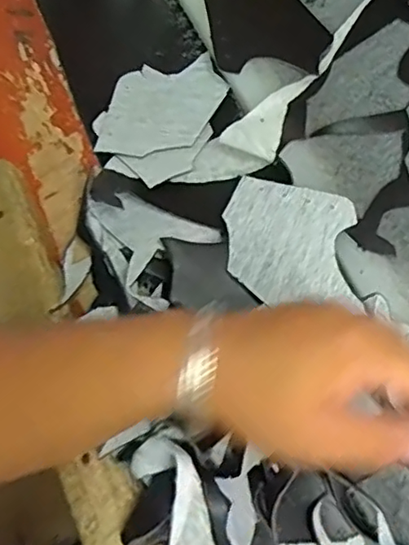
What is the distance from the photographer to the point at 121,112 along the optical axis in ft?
1.723

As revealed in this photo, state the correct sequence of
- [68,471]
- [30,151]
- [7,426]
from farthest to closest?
[30,151] → [68,471] → [7,426]

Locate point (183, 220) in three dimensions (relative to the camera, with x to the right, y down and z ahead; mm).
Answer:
(-17, -45, 482)

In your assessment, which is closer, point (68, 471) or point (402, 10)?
point (68, 471)

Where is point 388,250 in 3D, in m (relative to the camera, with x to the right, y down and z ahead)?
(0.139, -0.017, 0.427)

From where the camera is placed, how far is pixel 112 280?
0.454 m

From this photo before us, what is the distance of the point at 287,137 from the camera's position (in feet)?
1.502

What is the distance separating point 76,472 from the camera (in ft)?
1.307

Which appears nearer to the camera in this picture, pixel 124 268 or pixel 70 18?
pixel 124 268

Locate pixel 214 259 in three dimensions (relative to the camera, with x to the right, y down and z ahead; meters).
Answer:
(0.008, -0.011, 0.448)

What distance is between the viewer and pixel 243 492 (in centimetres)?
38.6

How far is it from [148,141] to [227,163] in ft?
0.244

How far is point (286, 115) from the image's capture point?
1.539 feet

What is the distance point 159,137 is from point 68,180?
0.289ft

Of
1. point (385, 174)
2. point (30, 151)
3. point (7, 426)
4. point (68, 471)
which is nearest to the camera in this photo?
point (7, 426)

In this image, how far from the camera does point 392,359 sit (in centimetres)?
26.9

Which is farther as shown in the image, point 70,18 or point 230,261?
point 70,18

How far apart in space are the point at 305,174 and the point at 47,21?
325 millimetres

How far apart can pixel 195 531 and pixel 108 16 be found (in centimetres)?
46.9

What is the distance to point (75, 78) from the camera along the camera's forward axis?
0.546m

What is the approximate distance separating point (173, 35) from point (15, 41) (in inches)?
6.11

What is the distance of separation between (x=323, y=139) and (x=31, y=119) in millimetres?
271

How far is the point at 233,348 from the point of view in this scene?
0.280 m
